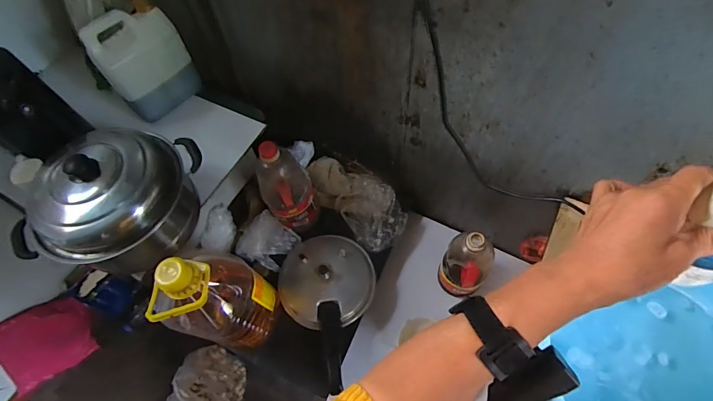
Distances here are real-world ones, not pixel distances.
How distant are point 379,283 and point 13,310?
1122 mm

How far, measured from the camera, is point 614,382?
474mm

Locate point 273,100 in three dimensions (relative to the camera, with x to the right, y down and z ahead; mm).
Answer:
(-205, -247, 922)

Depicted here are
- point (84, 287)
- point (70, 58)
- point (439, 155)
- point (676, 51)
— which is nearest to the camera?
point (676, 51)

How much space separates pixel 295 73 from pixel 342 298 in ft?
1.65

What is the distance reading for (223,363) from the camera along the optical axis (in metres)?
1.27

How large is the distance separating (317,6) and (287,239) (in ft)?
1.69

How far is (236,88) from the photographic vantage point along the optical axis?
91.1 centimetres

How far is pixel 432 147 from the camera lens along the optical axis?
769 millimetres

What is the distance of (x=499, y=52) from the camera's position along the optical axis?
52.6 cm

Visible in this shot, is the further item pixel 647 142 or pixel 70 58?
pixel 70 58

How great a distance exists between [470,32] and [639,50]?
0.657ft

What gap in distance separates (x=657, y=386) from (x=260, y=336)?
26.13 inches

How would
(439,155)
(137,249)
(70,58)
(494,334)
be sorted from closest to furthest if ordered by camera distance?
(494,334) → (137,249) → (439,155) → (70,58)

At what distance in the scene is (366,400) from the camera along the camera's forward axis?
286 mm

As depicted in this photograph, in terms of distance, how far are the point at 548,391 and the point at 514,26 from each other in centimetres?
42.9

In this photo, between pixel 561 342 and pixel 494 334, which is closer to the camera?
pixel 494 334

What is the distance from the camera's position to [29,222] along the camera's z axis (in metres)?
0.62

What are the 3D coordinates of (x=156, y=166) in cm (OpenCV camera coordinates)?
(-32.9, -5.6, 61.6)

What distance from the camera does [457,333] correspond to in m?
0.30

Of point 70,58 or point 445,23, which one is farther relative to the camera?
point 70,58

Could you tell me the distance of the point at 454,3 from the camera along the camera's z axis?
1.640 feet

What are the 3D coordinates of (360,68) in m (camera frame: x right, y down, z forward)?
(0.007, -0.242, 0.688)
